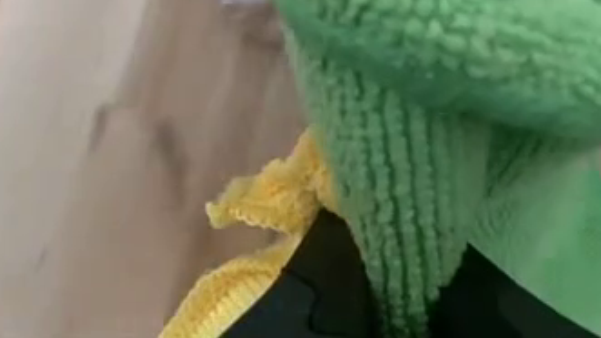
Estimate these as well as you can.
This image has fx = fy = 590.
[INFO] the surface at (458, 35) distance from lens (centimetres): 7
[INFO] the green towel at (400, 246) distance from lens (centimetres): 8
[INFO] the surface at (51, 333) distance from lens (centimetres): 21
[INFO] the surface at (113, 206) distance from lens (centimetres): 21
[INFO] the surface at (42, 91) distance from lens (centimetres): 21
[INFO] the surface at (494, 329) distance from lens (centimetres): 6
